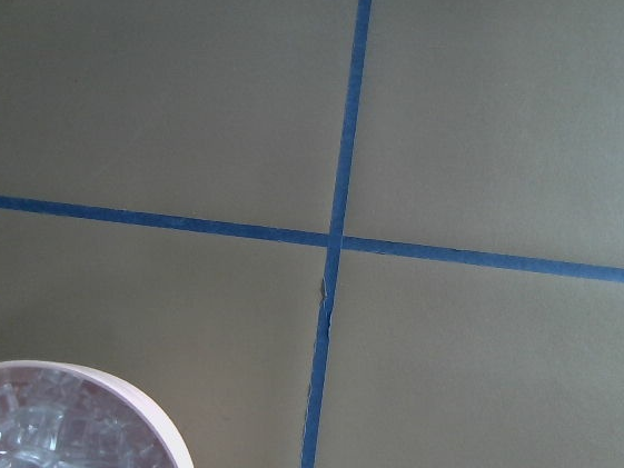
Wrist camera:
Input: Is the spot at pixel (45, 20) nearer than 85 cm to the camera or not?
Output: yes
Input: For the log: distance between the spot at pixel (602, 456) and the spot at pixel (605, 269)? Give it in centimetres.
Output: around 13.2 cm
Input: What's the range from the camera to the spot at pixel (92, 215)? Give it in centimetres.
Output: around 39.6 cm
